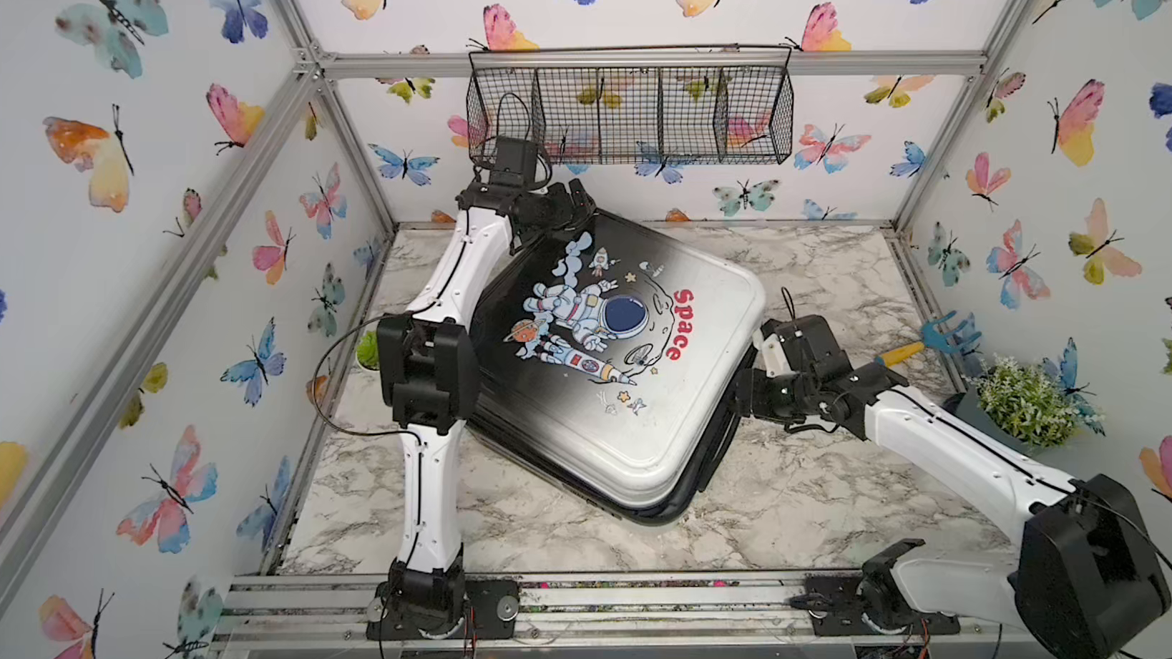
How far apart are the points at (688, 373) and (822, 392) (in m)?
0.179
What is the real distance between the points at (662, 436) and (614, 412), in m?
0.070
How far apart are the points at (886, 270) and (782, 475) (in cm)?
53.3
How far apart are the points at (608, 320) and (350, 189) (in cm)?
67.0
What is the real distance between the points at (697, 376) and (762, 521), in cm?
28.2
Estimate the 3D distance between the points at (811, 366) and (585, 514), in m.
0.423
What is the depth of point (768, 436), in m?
0.917
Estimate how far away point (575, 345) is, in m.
0.772
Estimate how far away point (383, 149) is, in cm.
111.9
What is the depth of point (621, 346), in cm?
77.5
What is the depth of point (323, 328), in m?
1.031
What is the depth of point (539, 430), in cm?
70.7
